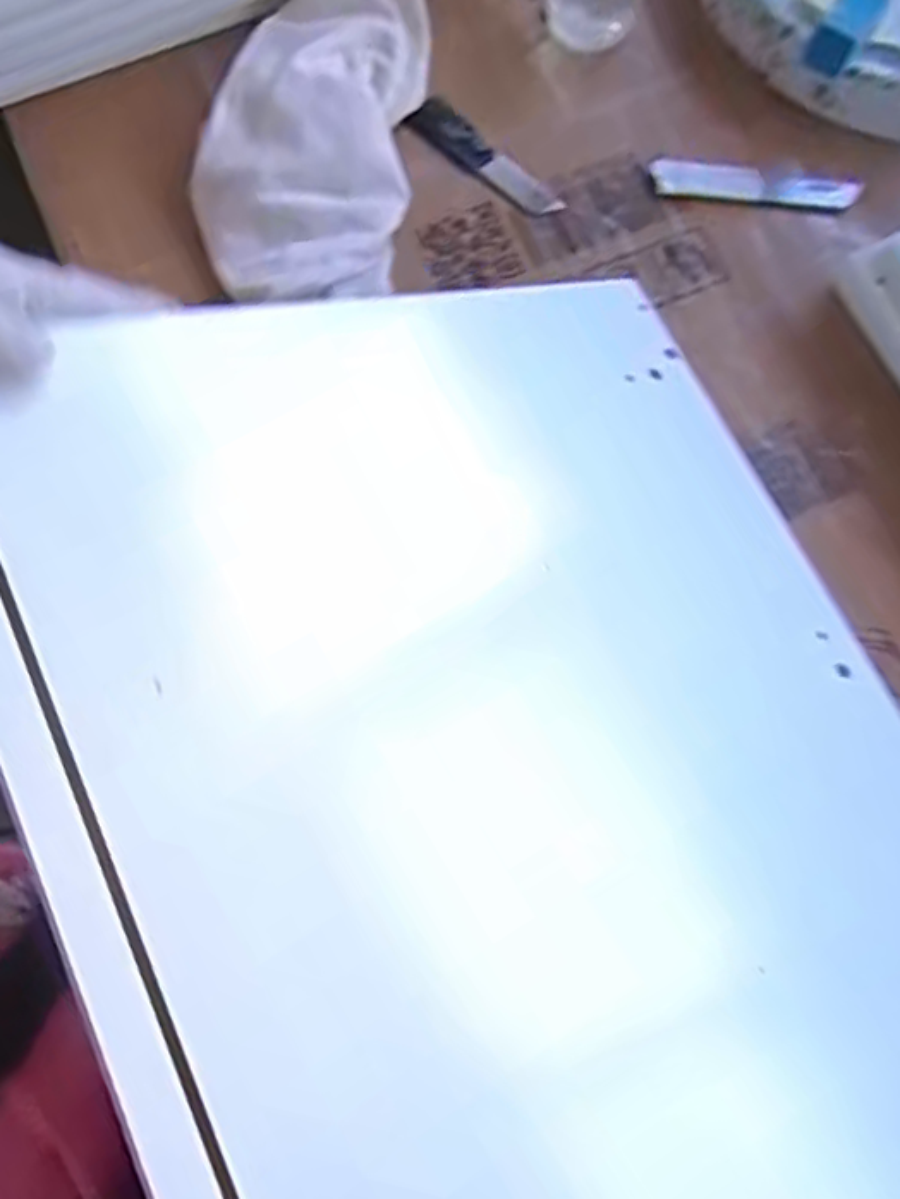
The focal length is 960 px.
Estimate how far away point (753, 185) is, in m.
0.558
